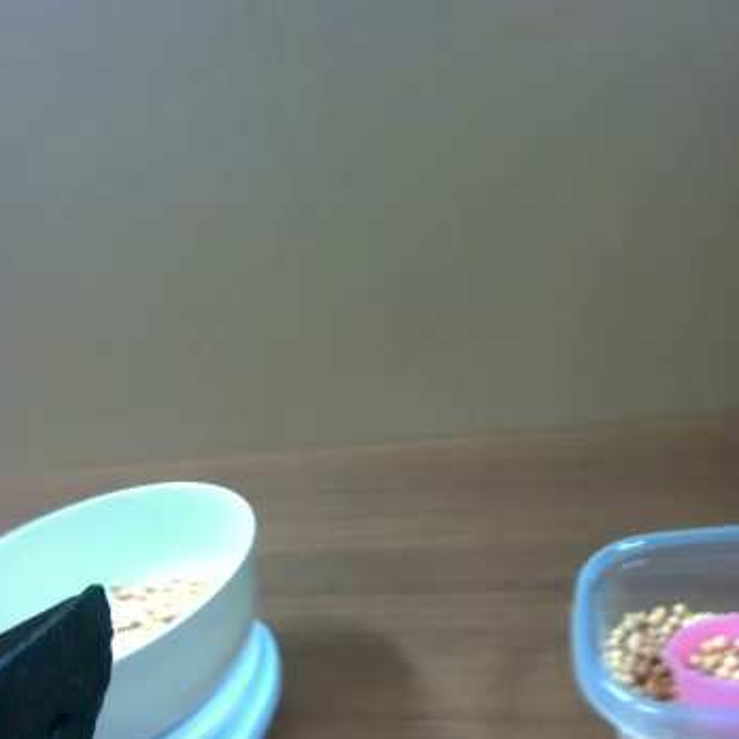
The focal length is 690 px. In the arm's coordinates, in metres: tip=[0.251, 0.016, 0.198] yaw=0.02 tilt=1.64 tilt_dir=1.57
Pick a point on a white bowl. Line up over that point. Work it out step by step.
White bowl: at (166, 529)
Spot straight below the gripper: below the image
Gap right in the image ≈ -0.191 m
Gap up in the image ≈ 0.277 m
Image right, in the arm's axes = (cos(yaw), sin(yaw)) = (cos(0.02), sin(0.02)) = (1.000, 0.020)
Image up, in the arm's axes = (-sin(yaw), cos(yaw)) = (-0.020, 1.000)
Move = gap right · image right + gap up · image up = -0.191 · (1.000, 0.020) + 0.277 · (-0.020, 1.000) = (-0.197, 0.273) m
New position = tip + move = (0.251, 0.016) + (-0.197, 0.273) = (0.054, 0.289) m
Distance to move = √((-0.197)² + 0.273²) = 0.337 m
Lined up before the move (within 0.02 m)? 0.337 ≥ 0.02, so no
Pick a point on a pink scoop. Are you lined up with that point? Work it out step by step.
Pink scoop: at (703, 691)
Spot straight below the gripper: below the image
Gap right in the image ≈ 0.075 m
Gap up in the image ≈ 0.125 m
Image right, in the arm's axes = (cos(yaw), sin(yaw)) = (cos(0.02), sin(0.02)) = (1.000, 0.020)
Image up, in the arm's axes = (-sin(yaw), cos(yaw)) = (-0.020, 1.000)
Move = gap right · image right + gap up · image up = 0.075 · (1.000, 0.020) + 0.125 · (-0.020, 1.000) = (0.072, 0.127) m
New position = tip + move = (0.251, 0.016) + (0.072, 0.127) = (0.323, 0.143) m
Distance to move = √(0.072² + 0.127²) = 0.146 m
Lined up (within 0.02 m)? 0.146 ≥ 0.02, so no
